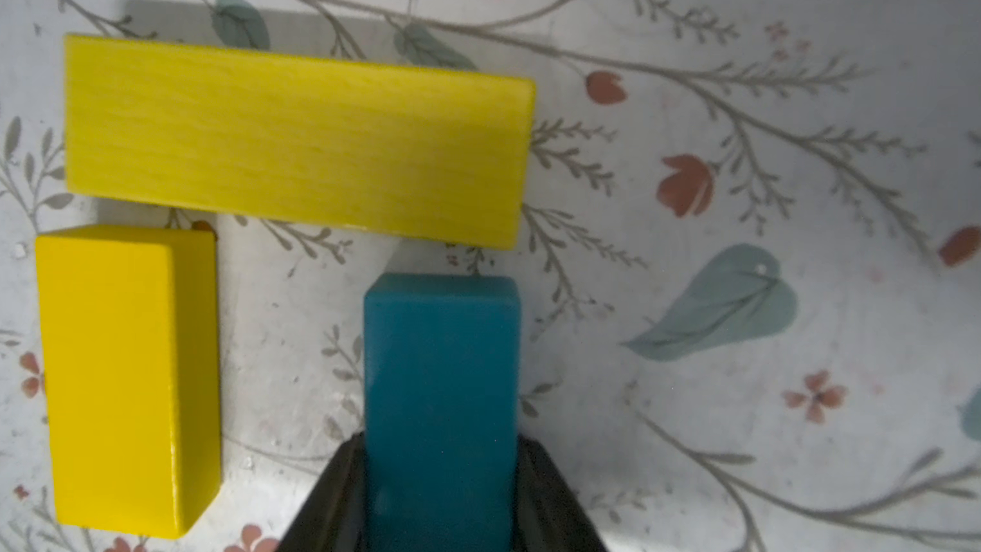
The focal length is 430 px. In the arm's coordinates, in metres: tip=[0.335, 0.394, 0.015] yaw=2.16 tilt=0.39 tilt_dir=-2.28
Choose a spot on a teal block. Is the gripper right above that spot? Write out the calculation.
Teal block: pixel (443, 374)
Spot straight below the gripper: (449, 464)
Gap right in the image ≈ 0.000 m
Gap up in the image ≈ 0.025 m
Image right, in the arm's axes = (cos(yaw), sin(yaw)) = (cos(2.16), sin(2.16)) = (-0.556, 0.831)
Image up, in the arm's axes = (-sin(yaw), cos(yaw)) = (-0.831, -0.556)
Move = gap right × image right + gap up × image up = 0.000 × (-0.556, 0.831) + 0.025 × (-0.831, -0.556) = (-0.021, -0.014) m
New position = tip + move = (0.335, 0.394) + (-0.021, -0.014) = (0.314, 0.380) m
Distance to move = √((-0.021)² + (-0.014)²) = 0.025 m
Lined up (within 0.02 m)? 0.025 ≥ 0.02, so no
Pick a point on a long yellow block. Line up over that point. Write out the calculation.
Long yellow block: pixel (295, 139)
Spot straight below the gripper: (449, 464)
Gap right in the image ≈ -0.027 m
Gap up in the image ≈ 0.065 m
Image right, in the arm's axes = (cos(yaw), sin(yaw)) = (cos(2.16), sin(2.16)) = (-0.556, 0.831)
Image up, in the arm's axes = (-sin(yaw), cos(yaw)) = (-0.831, -0.556)
Move = gap right × image right + gap up × image up = -0.027 × (-0.556, 0.831) + 0.065 × (-0.831, -0.556) = (-0.039, -0.059) m
New position = tip + move = (0.335, 0.394) + (-0.039, -0.059) = (0.296, 0.335) m
Distance to move = √((-0.039)² + (-0.059)²) = 0.071 m
Already lined up (within 0.02 m)? 0.071 ≥ 0.02, so no
